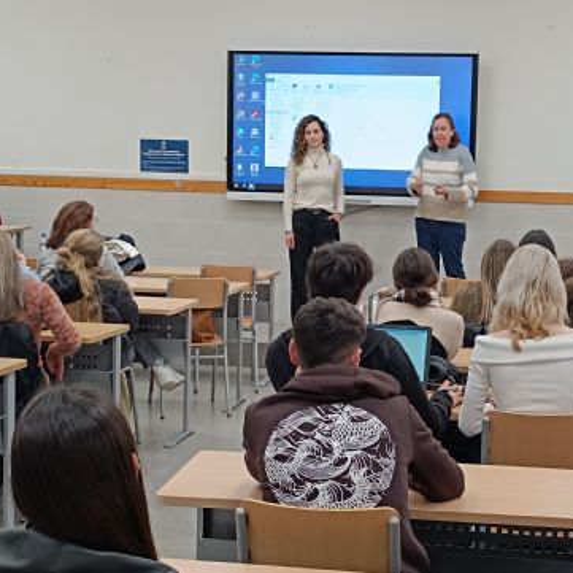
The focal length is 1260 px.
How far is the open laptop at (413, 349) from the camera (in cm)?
453.9
